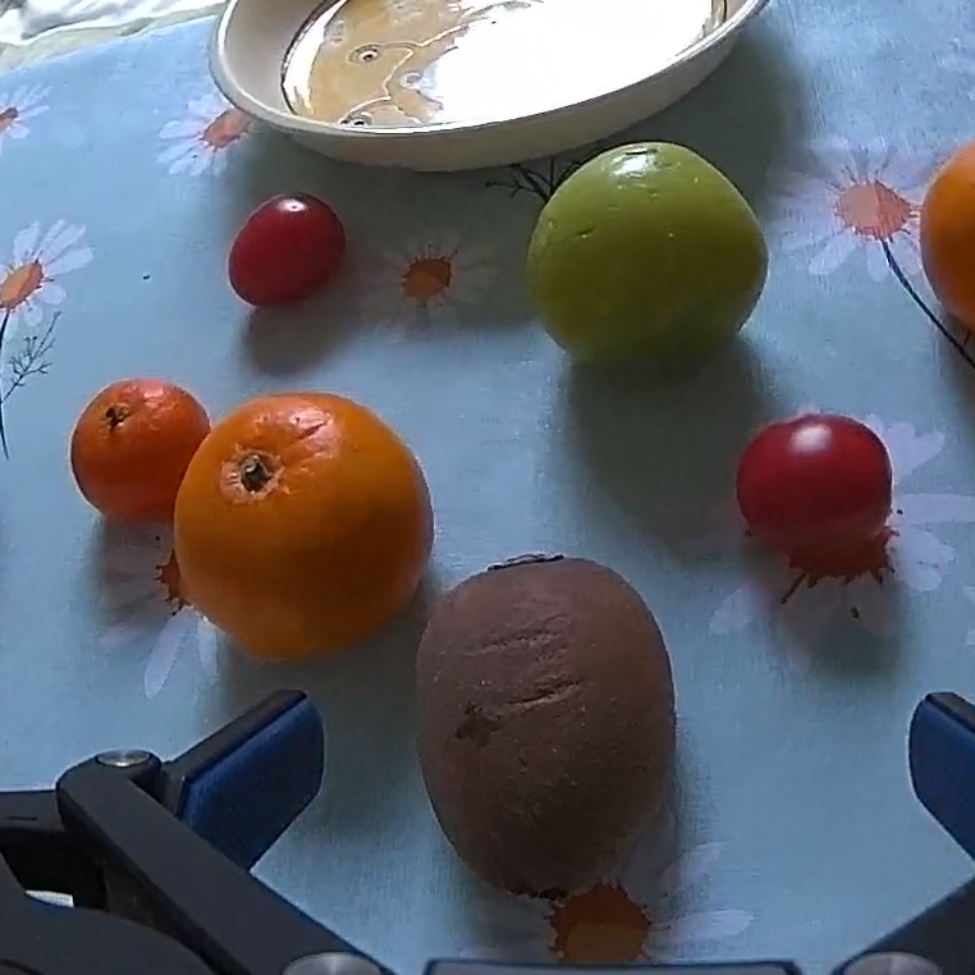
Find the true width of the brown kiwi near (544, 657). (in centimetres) The brown kiwi near (544, 657): about 4.6 cm.
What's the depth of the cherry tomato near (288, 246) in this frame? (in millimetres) Close to 247 mm.
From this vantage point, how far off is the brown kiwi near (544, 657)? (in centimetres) That's 16.4 cm.
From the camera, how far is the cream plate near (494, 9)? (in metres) About 0.319 m.
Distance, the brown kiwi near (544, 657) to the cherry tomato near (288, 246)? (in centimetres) Somewhere around 14.7 cm.
